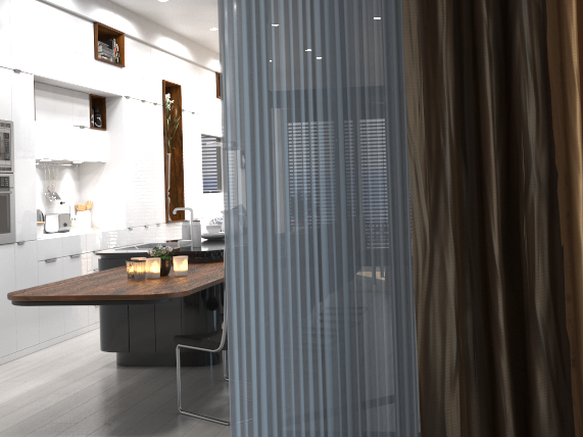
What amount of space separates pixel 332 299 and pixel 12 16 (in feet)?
19.5

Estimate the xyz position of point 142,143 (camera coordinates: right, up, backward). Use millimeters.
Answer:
(-1703, 862, -10396)

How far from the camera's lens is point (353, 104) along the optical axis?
2.47m

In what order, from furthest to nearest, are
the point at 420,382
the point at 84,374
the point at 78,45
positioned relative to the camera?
the point at 78,45, the point at 84,374, the point at 420,382

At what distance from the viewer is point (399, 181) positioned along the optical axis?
2429 mm

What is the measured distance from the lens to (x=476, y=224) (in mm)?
2330

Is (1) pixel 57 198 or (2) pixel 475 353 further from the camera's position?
(1) pixel 57 198

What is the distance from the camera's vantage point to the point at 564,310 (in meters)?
2.32

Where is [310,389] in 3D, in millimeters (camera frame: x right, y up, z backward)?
(54, -464, -2502)

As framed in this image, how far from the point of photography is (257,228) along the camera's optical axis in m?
2.52

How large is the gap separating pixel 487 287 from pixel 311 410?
599 millimetres

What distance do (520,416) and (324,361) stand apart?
1.77ft

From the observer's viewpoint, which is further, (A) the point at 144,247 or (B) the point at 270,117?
(A) the point at 144,247

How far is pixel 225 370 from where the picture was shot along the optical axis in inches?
253

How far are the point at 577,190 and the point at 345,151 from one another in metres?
0.63

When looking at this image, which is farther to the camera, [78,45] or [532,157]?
[78,45]

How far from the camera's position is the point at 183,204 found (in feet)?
38.4

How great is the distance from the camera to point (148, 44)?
34.9 feet

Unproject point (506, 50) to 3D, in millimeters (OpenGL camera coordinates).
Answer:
(561, 437, -2317)

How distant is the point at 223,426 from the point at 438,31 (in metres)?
3.44

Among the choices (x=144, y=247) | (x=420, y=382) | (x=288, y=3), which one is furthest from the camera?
(x=144, y=247)

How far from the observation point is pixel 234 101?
2548mm

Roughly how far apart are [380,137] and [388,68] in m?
0.19
